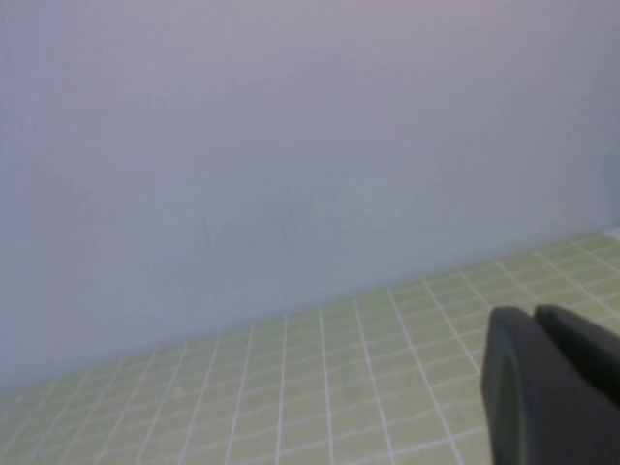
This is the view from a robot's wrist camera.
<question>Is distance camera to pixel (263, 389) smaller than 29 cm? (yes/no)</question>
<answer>no</answer>
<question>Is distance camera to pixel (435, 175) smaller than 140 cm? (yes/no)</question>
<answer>yes</answer>
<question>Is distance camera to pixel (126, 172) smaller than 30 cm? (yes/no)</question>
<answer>no</answer>
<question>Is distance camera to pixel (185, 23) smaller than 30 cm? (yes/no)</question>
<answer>no</answer>
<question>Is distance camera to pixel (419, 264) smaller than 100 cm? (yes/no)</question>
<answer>yes</answer>
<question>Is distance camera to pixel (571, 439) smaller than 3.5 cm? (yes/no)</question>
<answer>no</answer>
